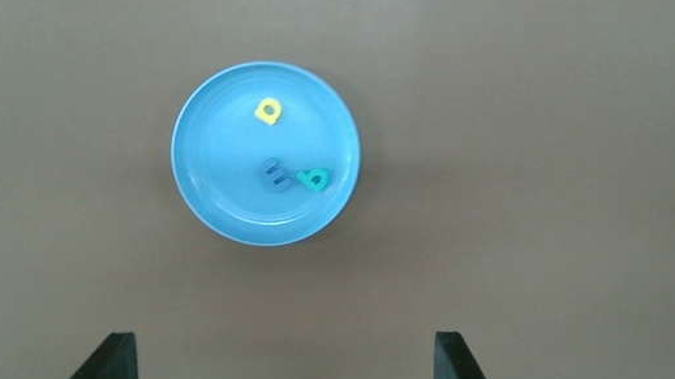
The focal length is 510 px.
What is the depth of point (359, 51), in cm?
53.6
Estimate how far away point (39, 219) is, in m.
0.566
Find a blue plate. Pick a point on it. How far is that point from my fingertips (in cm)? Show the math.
Where the fingertips would meet: at (287, 343), depth ≈ 16.4 cm
Blue plate: at (265, 147), depth ≈ 54.7 cm
Ahead = object depth − fingertip depth = 54.7 − 16.4 = 38.3 cm
Right of the fingertips ≈ -4.8 cm
Down from the fingertips ≈ -6.8 cm
Straight-line distance = √(ahead² + right² + down²) = √(38.3² + (-4.8)² + (-6.8)²) = 39.2 cm
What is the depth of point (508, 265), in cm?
57.9
